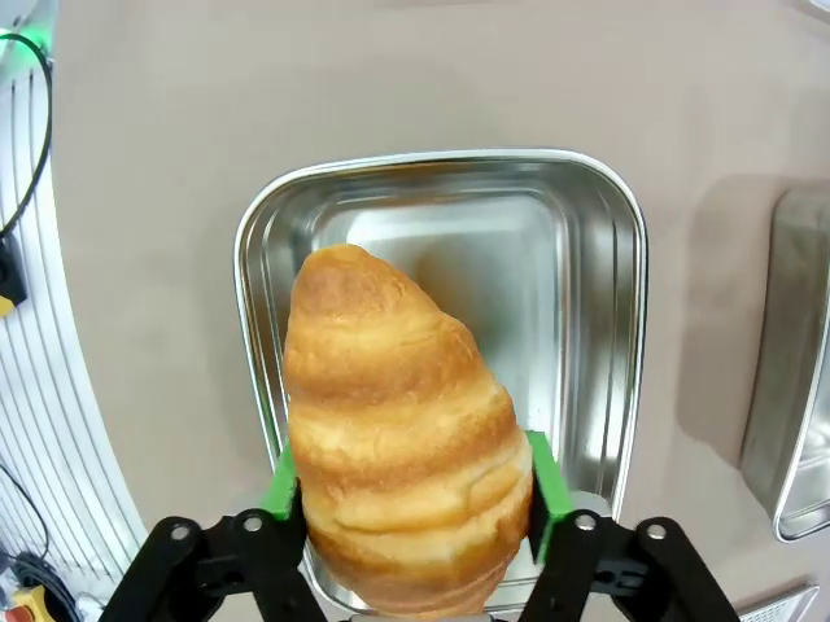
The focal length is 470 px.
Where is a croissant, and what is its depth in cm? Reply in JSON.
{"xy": [403, 429], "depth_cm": 9.4}
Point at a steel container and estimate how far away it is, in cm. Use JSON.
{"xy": [623, 259], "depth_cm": 14.3}
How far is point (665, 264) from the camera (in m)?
0.187
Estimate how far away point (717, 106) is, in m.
0.165
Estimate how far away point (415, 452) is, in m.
0.094
